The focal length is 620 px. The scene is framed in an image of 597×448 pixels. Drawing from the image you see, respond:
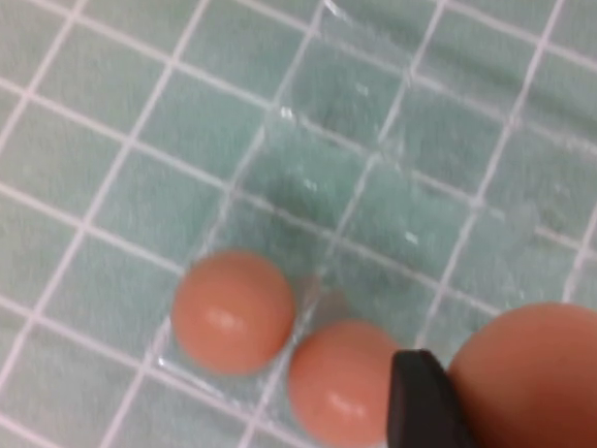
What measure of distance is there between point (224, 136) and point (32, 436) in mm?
141

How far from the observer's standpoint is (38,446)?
236 mm

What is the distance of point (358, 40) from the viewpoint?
0.283 metres

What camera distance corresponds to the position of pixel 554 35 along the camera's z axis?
0.286m

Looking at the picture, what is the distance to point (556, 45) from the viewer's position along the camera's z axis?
0.286m

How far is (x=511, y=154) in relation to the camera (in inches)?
10.85

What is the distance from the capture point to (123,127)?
269mm

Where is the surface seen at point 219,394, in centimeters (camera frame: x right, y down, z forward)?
(-3.1, 6.7, 24.2)

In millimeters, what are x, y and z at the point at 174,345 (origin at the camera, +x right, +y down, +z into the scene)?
(-50, 48, 247)

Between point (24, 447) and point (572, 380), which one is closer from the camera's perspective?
point (572, 380)

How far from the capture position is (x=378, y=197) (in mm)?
269

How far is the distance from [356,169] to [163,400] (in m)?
0.124

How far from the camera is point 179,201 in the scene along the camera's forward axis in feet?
0.860

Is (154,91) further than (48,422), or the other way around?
(154,91)

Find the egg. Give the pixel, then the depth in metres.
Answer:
[547, 389], 0.105 metres

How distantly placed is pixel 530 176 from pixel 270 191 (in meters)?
0.114

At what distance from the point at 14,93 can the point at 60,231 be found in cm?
6.4

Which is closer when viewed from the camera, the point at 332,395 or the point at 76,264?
the point at 332,395
